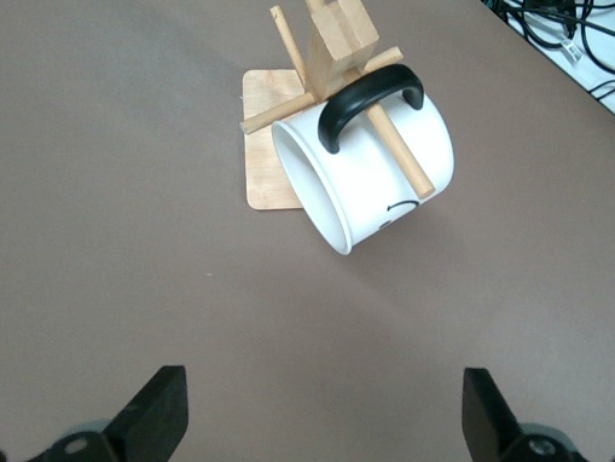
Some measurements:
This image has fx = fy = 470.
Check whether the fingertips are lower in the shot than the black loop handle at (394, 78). Yes.
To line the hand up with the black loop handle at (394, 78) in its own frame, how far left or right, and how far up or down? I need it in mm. Aligning the claw with the black loop handle at (394, 78) in the gripper's frame takes 31 millimeters to the right and 125 millimeters up.
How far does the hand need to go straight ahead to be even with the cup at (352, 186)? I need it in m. 0.105 meters ahead.
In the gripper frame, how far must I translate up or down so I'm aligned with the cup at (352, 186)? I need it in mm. In gripper coordinates, the vertical correction needed to align with the cup at (352, 186) is 69 millimeters up.
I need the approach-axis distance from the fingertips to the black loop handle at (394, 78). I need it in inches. Roughly 3.4 inches ahead of the tips.
